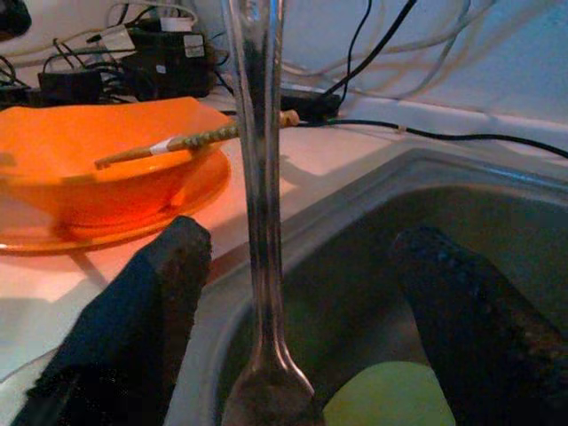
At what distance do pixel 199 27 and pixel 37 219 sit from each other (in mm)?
532

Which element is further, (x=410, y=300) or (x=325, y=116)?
(x=325, y=116)

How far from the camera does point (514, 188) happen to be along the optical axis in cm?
32.9

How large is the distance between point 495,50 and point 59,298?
0.45 meters

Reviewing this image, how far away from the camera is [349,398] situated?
30.2 centimetres

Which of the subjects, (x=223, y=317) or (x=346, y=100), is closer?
(x=223, y=317)

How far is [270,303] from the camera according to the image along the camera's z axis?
96mm

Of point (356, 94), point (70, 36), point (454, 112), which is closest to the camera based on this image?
point (454, 112)

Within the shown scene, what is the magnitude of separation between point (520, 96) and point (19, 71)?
2.484ft

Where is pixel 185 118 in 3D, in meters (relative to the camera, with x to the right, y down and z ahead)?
(-0.088, -0.082, 0.323)

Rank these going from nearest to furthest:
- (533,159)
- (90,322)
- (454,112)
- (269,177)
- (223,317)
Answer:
(90,322), (269,177), (223,317), (533,159), (454,112)

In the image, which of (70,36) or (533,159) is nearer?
(533,159)

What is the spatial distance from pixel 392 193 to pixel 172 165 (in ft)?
0.66

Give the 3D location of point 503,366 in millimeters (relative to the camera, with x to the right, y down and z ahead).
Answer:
(38, 27, 60)

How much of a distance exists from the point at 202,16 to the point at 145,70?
15.3 centimetres

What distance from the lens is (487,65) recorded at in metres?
0.39

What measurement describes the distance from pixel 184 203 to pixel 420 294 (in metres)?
0.22

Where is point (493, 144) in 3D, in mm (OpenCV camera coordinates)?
(242, -74, 403)

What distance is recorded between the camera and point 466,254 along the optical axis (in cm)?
7.9

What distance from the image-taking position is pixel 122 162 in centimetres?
27.2

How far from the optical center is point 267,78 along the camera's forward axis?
2.89 inches

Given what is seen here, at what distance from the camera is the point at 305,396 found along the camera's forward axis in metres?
0.11

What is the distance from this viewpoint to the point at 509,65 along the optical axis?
376mm
